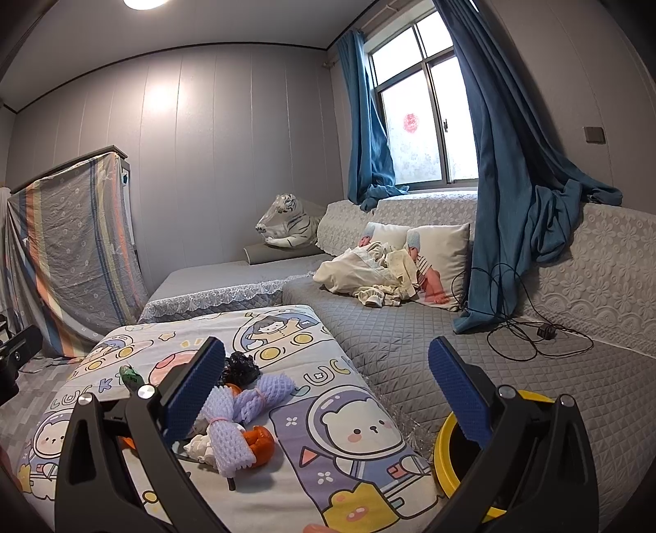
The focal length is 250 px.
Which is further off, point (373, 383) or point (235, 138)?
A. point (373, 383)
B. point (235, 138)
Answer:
B
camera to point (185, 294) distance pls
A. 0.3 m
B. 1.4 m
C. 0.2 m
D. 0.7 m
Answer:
B
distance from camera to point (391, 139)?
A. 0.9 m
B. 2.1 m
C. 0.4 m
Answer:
B
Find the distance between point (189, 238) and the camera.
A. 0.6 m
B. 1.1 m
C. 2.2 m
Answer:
C
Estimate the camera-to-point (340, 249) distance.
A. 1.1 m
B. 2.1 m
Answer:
B
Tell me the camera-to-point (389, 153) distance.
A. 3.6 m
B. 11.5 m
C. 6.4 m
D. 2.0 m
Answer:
D
